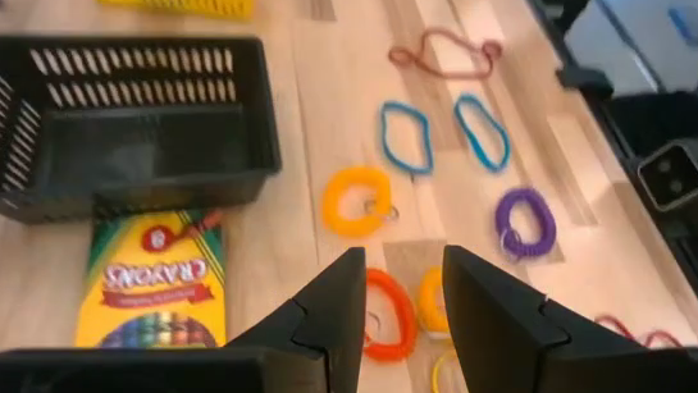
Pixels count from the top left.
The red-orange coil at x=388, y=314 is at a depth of 0.252 m.
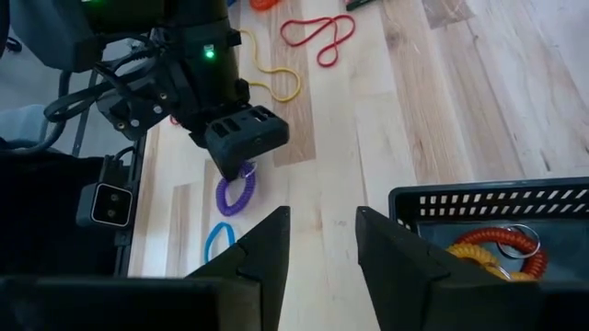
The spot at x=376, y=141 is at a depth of 0.282 m.
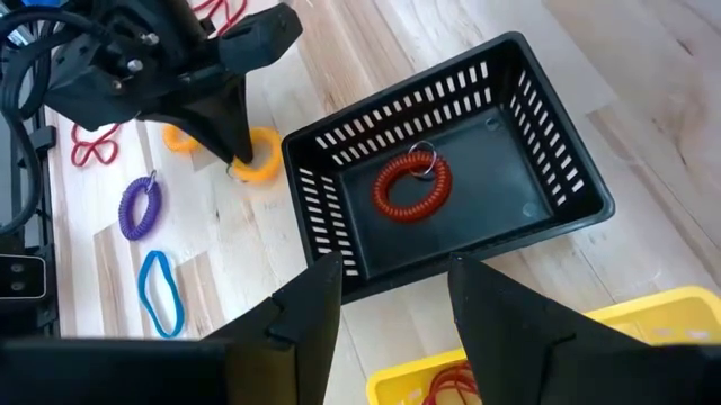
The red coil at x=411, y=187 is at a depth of 0.254 m.
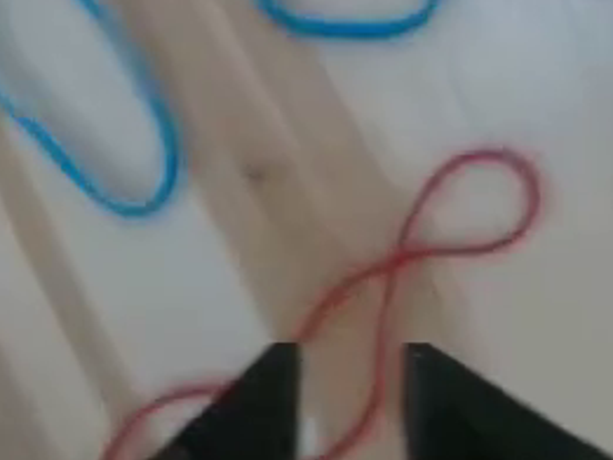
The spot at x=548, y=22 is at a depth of 0.165 m.
